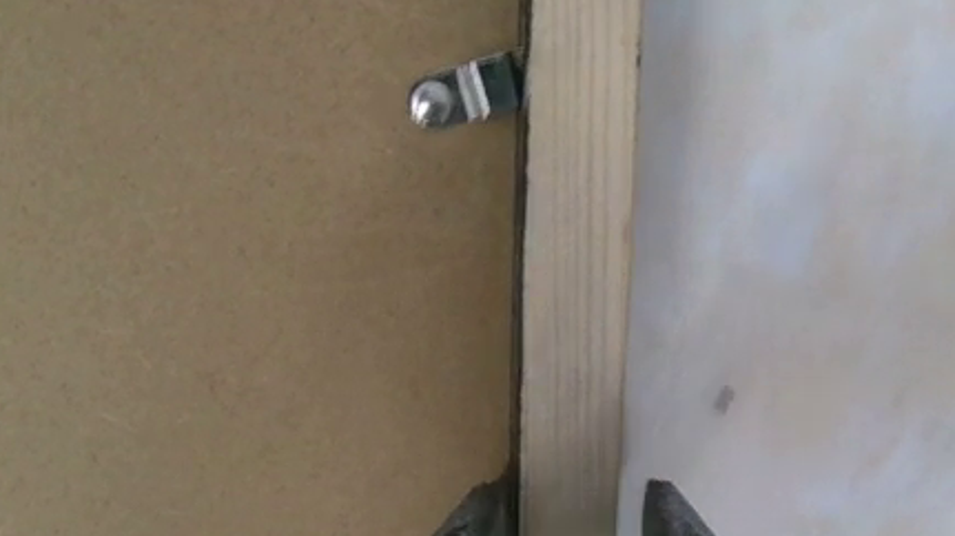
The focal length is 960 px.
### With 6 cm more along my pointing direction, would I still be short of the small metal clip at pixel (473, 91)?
no

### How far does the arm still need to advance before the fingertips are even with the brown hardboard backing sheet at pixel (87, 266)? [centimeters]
1.9 cm

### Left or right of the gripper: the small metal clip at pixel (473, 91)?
left

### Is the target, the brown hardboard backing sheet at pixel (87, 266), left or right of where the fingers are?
left

